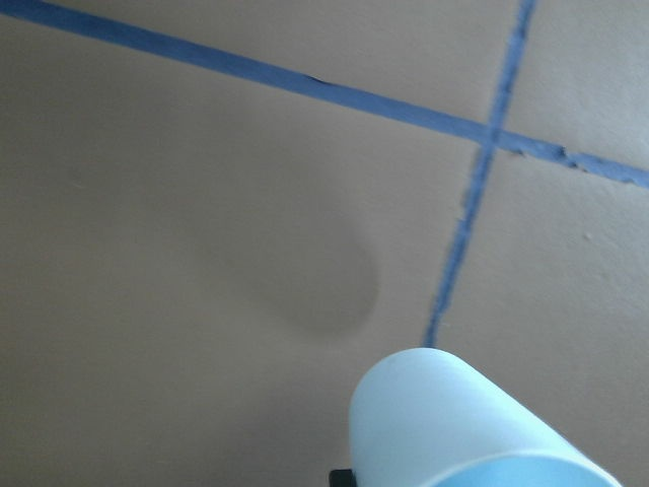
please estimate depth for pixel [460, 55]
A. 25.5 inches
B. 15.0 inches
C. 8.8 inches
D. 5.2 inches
C
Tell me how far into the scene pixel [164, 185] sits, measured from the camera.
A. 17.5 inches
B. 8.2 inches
B
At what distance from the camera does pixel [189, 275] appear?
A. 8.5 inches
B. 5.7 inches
A
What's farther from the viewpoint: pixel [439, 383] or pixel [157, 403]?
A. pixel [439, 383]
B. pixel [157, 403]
B
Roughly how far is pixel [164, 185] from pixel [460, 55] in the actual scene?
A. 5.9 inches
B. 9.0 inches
A
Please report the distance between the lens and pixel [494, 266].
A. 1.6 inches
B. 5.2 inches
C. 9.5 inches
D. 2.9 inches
C
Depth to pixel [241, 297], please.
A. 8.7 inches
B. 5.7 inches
A
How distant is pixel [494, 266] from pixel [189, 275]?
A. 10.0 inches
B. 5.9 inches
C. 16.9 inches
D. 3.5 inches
B
